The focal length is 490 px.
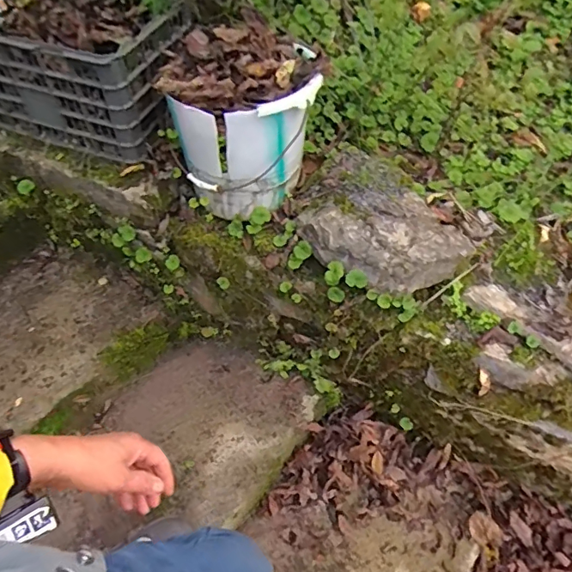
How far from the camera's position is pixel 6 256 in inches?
52.34

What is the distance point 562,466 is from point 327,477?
1.751ft

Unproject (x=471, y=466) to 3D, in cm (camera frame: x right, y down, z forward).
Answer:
(46.9, 45.7, 127.2)

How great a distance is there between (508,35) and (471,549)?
1509mm

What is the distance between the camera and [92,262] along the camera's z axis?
1.353 m

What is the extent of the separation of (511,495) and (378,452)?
33.5 cm

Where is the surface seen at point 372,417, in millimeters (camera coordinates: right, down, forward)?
(226, 346, 1306)

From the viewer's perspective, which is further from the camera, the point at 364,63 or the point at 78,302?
the point at 364,63

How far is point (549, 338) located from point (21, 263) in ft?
4.310

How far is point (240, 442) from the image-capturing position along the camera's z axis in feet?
4.083

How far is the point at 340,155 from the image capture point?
1119 mm

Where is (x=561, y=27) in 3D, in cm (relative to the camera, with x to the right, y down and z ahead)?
(86.7, -81.5, 158.9)

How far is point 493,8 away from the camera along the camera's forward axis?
64.88 inches

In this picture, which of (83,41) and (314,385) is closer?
(83,41)

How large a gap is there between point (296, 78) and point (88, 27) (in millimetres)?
473

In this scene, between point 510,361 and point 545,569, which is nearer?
point 510,361

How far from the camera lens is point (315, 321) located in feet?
3.668

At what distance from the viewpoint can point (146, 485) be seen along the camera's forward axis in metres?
0.500

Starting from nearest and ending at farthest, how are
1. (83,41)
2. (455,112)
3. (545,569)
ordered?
(83,41), (545,569), (455,112)

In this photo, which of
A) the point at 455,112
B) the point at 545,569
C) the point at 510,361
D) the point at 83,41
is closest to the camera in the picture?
the point at 510,361

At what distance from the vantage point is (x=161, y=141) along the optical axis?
1137 mm

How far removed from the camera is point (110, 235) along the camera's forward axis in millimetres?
1251

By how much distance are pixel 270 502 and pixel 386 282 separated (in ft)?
2.225
